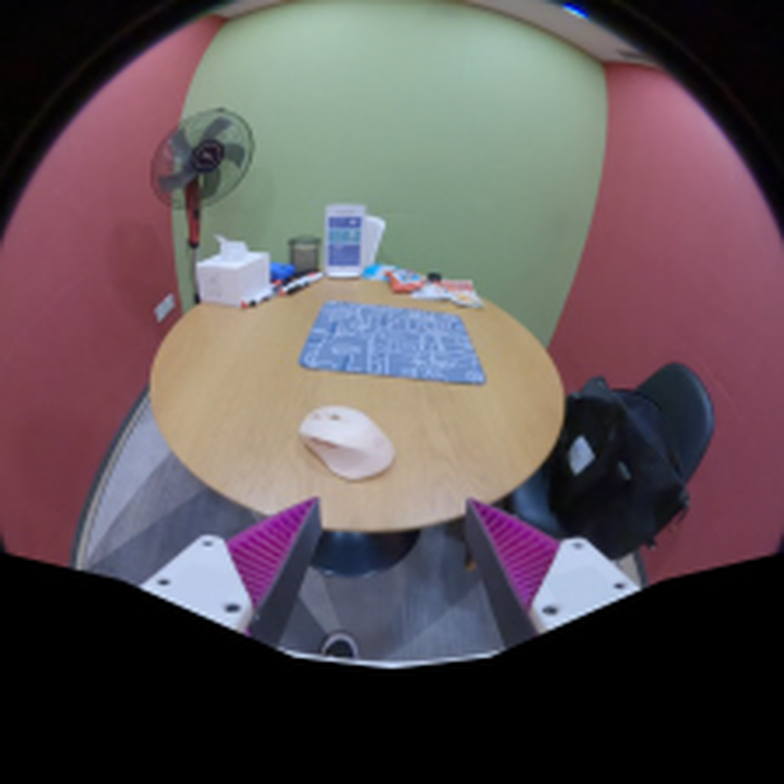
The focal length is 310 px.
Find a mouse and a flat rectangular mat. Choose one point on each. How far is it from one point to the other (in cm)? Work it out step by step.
Mouse: at (344, 439), depth ≈ 30.7 cm
Flat rectangular mat: at (390, 341), depth ≈ 54.2 cm
Gap in the image plane ≈ 14.5 cm
Depth gap = 54.2 − 30.7 = 23.5 cm
Straight-line distance = √(gap in the image plane² + depth gap²) = √(14.5² + 23.5²) = 27.6 cm
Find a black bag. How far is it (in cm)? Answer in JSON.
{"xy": [631, 456], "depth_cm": 43.7}
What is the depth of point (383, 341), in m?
0.539
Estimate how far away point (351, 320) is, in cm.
58.6
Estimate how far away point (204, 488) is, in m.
0.982
